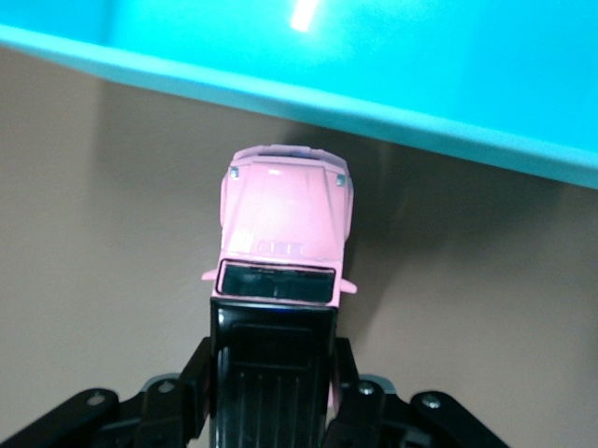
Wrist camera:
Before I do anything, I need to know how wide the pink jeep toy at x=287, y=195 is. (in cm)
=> 5.2
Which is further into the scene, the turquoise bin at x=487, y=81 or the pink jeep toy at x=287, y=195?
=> turquoise bin
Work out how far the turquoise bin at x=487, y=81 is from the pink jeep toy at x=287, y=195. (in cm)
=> 11.9
